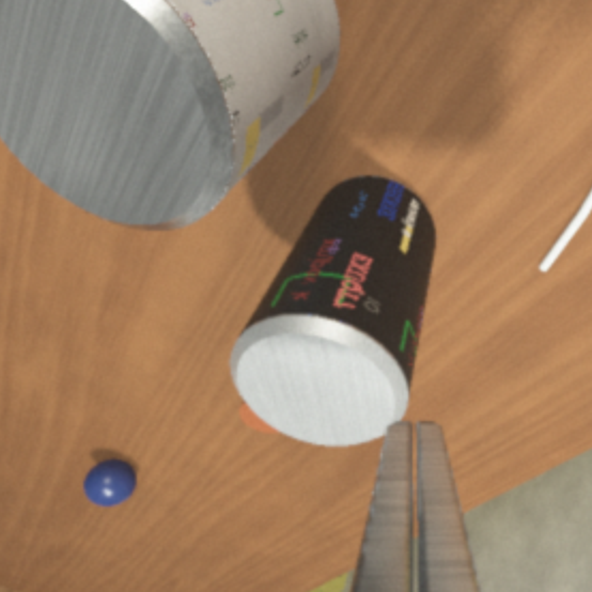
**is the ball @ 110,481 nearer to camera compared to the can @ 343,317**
Nope

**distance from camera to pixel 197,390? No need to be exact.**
From where the picture was taken, pixel 197,390 is about 0.40 m away.

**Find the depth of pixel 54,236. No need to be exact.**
From the lens, pixel 54,236 is about 0.34 m away.

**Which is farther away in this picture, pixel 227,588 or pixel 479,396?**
Depth comparison of pixel 227,588 and pixel 479,396: the farther is pixel 227,588.

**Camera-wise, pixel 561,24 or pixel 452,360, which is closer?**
Measured from the camera, the closer of pixel 561,24 and pixel 452,360 is pixel 561,24.

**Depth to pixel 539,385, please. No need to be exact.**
The picture puts pixel 539,385 at a depth of 0.29 m.

